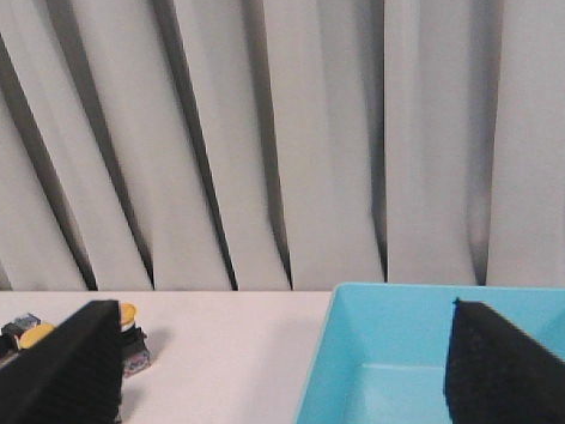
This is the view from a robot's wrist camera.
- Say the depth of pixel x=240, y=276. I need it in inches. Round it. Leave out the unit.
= 32
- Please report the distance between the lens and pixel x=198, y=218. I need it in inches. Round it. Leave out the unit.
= 30
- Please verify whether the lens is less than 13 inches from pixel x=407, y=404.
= No
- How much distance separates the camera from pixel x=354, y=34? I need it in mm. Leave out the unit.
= 606
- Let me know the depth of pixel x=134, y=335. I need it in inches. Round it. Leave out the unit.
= 27
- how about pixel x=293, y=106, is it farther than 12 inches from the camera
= Yes
